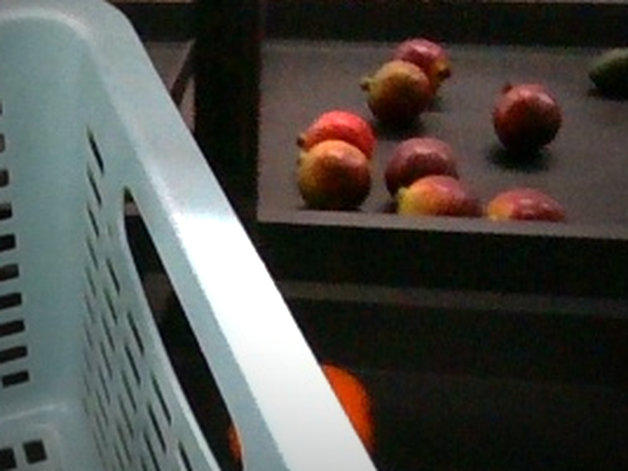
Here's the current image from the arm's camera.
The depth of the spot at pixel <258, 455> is 20.8cm.
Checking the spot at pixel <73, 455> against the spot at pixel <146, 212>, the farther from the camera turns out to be the spot at pixel <73, 455>.
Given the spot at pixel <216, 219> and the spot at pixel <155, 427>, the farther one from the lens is the spot at pixel <155, 427>.
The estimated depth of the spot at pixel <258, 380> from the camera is 21.2cm.
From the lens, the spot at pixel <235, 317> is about 22.6cm away.
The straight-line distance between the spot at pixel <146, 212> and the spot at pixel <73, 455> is 17.5cm.
